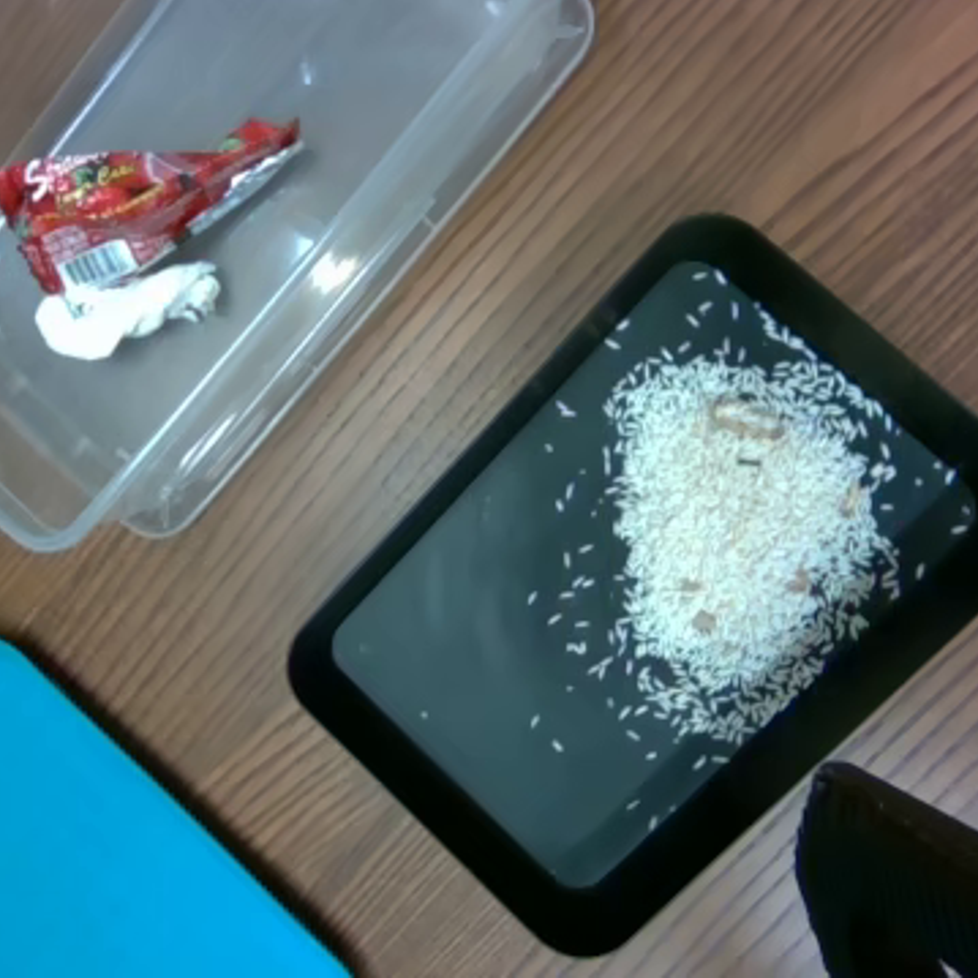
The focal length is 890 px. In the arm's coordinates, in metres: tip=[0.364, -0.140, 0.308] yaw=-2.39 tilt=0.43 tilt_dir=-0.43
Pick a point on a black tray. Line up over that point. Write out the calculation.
Black tray: pixel (439, 679)
Where the gripper would land: (494, 536)
Error right in the picture: about -0.024 m
Error up in the picture: about -0.068 m
Picture right, in the arm's axes = (cos(yaw), sin(yaw)) = (cos(-2.39), sin(-2.39)) = (-0.731, -0.683)
Picture up, in the arm's axes = (-sin(yaw), cos(yaw)) = (0.683, -0.731)
Move = error right * picture right + error up * picture up = -0.024 * (-0.731, -0.683) + (-0.068) * (0.683, -0.731) = (-0.029, 0.066) m
New position = tip + move = (0.364, -0.140) + (-0.029, 0.066) = (0.335, -0.074) m
Length of the move = sqrt((-0.029)^2 + 0.066^2) = 0.072 m
Lined up before the move (within 0.02 m)? 0.072 >= 0.02, so no
